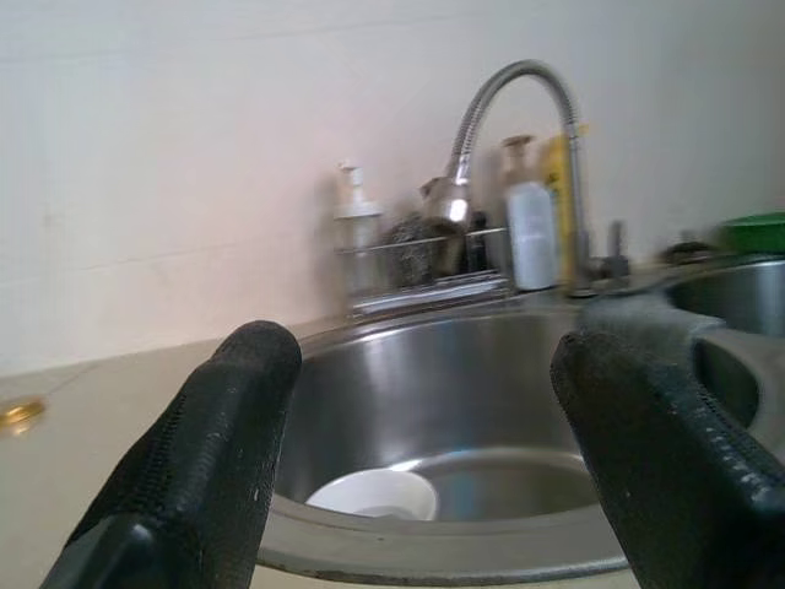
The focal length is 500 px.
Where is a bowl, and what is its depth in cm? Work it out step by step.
Pixel: (374, 495)
Opposite edges: (321, 487), (437, 497)
Apparent span = sqrt((437 - 321)^2 + (497 - 487)^2) = 116 px
Physical span: about 11.2 cm
Distance from the camera = focal length * physical span / apparent span = 500 * 11.2 / 116 = 48.3 cm
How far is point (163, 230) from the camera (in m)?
0.612
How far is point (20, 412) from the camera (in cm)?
43.2
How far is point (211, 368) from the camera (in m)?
0.078
